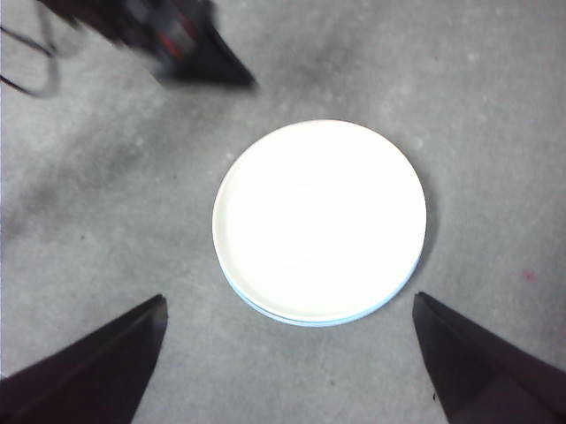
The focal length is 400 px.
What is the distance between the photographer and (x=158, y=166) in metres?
0.476

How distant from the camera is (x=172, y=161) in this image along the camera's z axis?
1.565ft

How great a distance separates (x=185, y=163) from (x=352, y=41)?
267mm

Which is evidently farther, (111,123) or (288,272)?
(111,123)

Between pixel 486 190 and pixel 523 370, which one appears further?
pixel 486 190

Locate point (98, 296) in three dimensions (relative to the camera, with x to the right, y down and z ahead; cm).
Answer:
(-19.8, 8.9, 41.4)

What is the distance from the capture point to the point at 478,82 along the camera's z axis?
45.3cm

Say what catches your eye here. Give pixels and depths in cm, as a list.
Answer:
- white plate [318, 220]: 40.8 cm

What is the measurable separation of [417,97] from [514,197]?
15.5 cm

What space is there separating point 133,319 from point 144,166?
409 mm

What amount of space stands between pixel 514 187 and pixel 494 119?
8.4 cm

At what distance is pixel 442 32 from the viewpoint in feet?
1.633

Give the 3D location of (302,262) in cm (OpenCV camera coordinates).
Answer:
(1.2, 5.1, 39.0)

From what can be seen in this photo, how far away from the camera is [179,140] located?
1.607 feet

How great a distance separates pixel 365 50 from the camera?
507 millimetres

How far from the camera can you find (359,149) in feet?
1.377

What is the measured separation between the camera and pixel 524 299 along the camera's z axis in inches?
13.41

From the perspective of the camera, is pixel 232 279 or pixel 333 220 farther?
pixel 333 220
